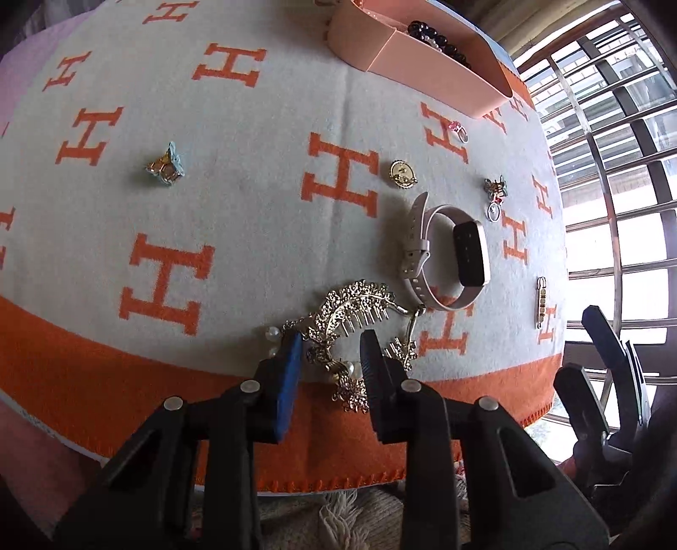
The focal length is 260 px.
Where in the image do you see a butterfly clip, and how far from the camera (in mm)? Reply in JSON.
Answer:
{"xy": [166, 166], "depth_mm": 102}

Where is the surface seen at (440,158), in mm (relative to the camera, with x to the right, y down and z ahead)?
(81, -81, 174)

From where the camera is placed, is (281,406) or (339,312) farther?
(339,312)

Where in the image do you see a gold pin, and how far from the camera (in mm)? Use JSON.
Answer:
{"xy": [541, 301], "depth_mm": 205}

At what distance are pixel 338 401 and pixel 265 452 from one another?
2.03 inches

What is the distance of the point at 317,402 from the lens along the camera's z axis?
0.417ft

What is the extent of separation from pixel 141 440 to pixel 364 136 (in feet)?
0.616

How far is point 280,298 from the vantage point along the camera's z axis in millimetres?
127

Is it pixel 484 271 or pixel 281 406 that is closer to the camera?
pixel 281 406

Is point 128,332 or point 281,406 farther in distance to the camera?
point 128,332

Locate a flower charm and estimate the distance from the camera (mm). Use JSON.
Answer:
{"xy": [495, 191], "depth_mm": 184}

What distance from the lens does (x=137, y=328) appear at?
10.1 centimetres

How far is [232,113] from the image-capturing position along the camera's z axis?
12.6 centimetres

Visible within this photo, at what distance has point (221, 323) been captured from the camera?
11.7 centimetres

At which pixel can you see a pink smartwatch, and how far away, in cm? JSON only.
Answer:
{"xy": [448, 254], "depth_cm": 16.5}

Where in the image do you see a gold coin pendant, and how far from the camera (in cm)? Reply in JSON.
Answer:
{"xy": [403, 174], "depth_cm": 15.4}

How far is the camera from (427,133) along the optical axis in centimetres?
17.2

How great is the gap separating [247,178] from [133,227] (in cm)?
6.7

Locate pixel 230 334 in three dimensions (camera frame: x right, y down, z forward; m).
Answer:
(-0.049, 0.033, 0.117)

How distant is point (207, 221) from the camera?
0.389ft

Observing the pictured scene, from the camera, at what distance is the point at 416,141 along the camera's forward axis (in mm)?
168

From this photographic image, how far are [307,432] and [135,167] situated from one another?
0.574 ft

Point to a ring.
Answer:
(459,130)
